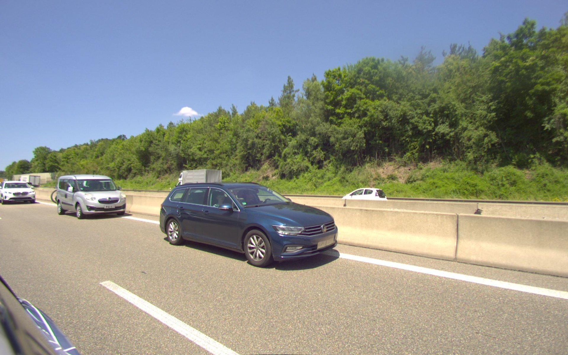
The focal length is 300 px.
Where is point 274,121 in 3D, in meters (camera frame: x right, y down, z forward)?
(-0.94, -9.03, 49.39)

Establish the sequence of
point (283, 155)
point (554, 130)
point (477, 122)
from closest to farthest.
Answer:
point (554, 130) < point (477, 122) < point (283, 155)

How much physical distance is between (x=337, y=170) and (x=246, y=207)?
34.0 metres

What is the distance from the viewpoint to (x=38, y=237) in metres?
8.24

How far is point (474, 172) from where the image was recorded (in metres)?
28.4

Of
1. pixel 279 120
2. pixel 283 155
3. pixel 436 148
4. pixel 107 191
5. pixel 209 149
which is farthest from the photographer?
pixel 209 149

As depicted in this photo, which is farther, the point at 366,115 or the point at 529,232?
the point at 366,115

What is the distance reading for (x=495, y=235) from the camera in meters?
5.00

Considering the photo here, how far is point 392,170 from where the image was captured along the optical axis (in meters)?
35.4

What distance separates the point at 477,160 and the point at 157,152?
6791cm

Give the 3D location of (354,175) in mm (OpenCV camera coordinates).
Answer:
(9087, -87, 35976)

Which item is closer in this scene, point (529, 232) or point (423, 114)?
point (529, 232)

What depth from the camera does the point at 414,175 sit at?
32421 mm

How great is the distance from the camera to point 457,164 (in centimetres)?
3107

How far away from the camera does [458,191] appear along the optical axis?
27.4 m

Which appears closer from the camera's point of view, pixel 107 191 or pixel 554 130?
pixel 107 191

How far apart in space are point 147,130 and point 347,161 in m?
59.9

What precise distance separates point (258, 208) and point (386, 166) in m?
33.9

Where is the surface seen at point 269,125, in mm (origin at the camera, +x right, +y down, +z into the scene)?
(-1550, -7891, 46933)

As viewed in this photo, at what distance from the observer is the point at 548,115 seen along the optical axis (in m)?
27.3

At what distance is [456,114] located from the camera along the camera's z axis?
31538 millimetres

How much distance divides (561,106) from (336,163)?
74.2 ft

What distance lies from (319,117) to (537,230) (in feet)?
134
